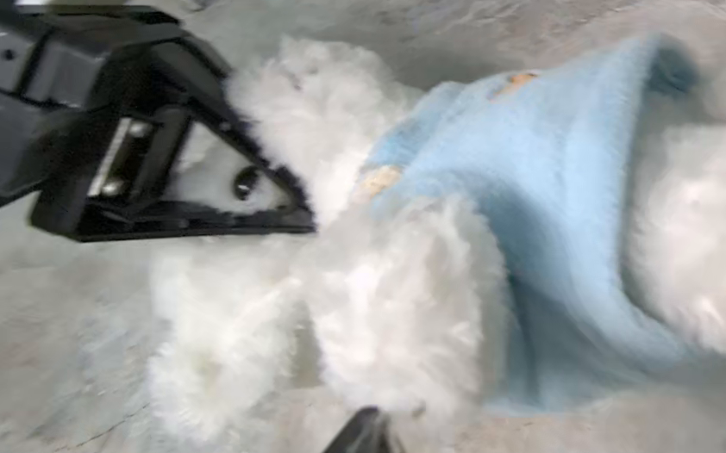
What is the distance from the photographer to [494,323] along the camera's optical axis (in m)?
0.13

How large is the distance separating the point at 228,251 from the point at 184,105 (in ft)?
0.18

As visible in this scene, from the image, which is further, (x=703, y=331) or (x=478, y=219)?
(x=478, y=219)

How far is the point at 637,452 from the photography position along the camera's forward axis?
0.21m

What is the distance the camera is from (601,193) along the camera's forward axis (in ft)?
0.38

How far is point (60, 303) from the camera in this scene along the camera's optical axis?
418 mm

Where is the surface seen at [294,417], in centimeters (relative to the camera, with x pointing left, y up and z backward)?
(2.3, -7.5, -29.6)

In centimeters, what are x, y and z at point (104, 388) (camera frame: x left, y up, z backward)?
(11.7, -7.0, -36.6)

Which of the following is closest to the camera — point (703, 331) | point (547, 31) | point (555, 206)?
point (703, 331)

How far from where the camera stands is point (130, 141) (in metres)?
0.23

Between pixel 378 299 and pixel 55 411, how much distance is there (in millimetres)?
291

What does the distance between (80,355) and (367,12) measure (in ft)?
0.79

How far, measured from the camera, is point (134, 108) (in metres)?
0.23

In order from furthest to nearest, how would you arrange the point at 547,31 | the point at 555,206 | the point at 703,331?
the point at 547,31
the point at 555,206
the point at 703,331

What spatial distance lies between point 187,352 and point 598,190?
177mm

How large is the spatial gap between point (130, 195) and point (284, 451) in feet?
0.40

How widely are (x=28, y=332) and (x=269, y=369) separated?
8.97 inches

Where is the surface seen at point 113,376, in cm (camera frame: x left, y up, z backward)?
(11.4, -6.5, -36.7)

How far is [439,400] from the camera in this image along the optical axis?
5.19 inches

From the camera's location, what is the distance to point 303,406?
297 millimetres

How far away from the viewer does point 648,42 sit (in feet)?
0.40

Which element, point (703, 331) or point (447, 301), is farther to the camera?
point (447, 301)
